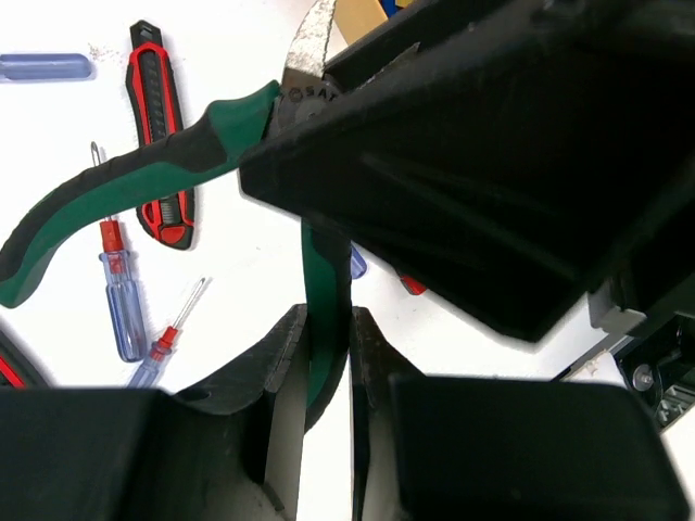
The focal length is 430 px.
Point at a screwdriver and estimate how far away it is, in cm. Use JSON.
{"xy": [122, 288], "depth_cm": 29.9}
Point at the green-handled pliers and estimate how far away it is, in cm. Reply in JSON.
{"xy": [199, 154], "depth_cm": 10.8}
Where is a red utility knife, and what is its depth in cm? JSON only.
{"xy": [167, 219], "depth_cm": 30.2}
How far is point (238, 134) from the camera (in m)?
0.104
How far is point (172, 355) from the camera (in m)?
0.324
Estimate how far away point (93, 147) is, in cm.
29.9
